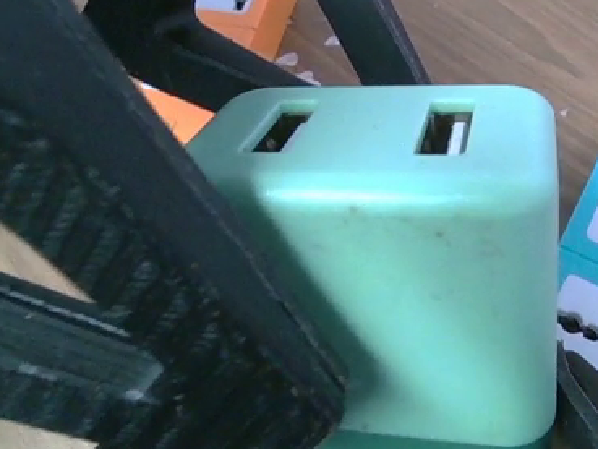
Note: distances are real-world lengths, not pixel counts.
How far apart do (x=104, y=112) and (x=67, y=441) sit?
0.798 feet

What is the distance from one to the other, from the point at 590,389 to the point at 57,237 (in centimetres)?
6.1

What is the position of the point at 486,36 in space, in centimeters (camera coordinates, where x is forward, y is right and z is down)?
(30.8, 9.6, -9.6)

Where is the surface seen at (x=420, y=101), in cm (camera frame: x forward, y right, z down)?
(7.0, 1.4, -1.4)

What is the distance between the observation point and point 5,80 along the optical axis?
4.4 centimetres

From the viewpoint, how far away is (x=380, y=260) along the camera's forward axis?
0.198 feet

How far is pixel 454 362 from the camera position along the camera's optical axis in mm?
65

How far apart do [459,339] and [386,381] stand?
0.41 inches

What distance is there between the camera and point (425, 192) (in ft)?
0.183

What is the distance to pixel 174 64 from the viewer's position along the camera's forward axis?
0.420 ft

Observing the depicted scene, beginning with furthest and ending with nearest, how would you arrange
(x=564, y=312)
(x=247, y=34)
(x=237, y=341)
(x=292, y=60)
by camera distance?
(x=292, y=60)
(x=247, y=34)
(x=564, y=312)
(x=237, y=341)

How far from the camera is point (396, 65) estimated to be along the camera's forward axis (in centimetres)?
10.7

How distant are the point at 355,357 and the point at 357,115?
0.026 meters

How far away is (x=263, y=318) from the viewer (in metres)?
0.059

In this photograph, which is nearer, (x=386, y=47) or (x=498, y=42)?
(x=386, y=47)

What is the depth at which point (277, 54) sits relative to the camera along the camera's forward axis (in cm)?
32.4

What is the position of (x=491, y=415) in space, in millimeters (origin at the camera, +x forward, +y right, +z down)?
(69, 21, 21)

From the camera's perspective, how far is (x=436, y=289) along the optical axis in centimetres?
6.0

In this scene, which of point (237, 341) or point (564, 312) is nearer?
point (237, 341)

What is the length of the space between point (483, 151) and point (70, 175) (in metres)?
0.036

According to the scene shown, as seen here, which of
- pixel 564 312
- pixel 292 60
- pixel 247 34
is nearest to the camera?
pixel 564 312

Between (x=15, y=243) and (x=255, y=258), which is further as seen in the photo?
(x=15, y=243)
